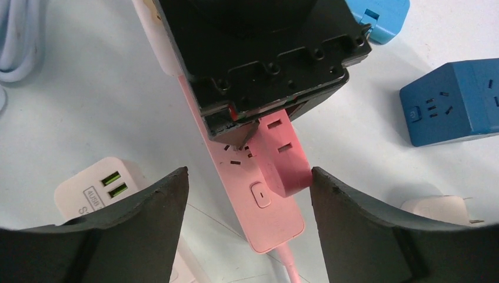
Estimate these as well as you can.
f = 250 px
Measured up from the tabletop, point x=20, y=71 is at 0.015 metres.
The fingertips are 0.066 metres off the tabletop.
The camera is 0.215 metres above the tabletop.
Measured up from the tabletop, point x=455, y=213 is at 0.016 metres.
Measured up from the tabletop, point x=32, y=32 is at 0.019 metres.
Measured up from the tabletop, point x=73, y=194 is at 0.031 metres.
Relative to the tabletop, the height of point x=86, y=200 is 0.030 metres.
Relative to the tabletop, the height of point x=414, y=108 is 0.017 metres.
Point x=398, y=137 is 0.000 metres above the tabletop.
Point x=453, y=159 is 0.000 metres above the tabletop.
